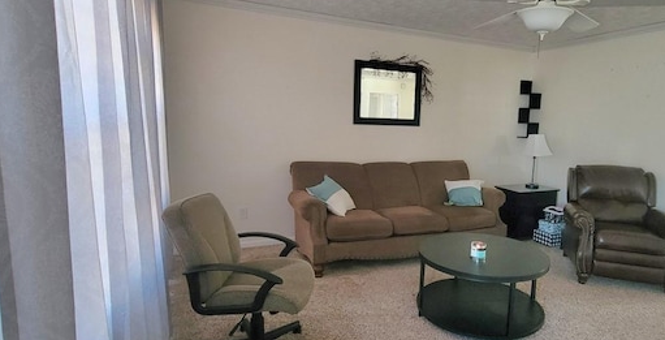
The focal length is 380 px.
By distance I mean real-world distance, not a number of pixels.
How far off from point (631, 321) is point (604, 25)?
9.98 ft

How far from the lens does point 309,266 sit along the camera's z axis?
90.5 inches

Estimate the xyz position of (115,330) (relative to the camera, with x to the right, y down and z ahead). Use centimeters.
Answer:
(-78, 57, 137)

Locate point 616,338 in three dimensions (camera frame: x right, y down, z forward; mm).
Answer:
(1847, 1093, 2432)

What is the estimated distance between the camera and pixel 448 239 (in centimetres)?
295

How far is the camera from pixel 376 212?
3.71m

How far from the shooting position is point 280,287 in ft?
6.54

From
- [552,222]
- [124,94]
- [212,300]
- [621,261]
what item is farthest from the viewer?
[552,222]

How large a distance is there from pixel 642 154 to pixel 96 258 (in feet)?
16.4

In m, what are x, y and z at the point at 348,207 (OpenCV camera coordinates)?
(0.15, 0.36, 3.62)

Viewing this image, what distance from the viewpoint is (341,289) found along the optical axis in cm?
306

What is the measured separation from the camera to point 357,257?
11.1 ft

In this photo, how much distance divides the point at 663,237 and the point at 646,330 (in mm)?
1058

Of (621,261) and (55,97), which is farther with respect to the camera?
(621,261)

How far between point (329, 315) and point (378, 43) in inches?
119

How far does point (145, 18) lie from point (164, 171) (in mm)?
1076

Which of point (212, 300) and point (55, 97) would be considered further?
point (212, 300)

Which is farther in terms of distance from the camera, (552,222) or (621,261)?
(552,222)

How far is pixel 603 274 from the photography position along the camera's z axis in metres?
3.26

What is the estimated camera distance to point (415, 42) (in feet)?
14.8

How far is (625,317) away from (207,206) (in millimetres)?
3015

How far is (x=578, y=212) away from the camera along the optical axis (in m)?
3.38

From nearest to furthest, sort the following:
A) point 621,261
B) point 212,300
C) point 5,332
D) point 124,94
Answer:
1. point 5,332
2. point 124,94
3. point 212,300
4. point 621,261
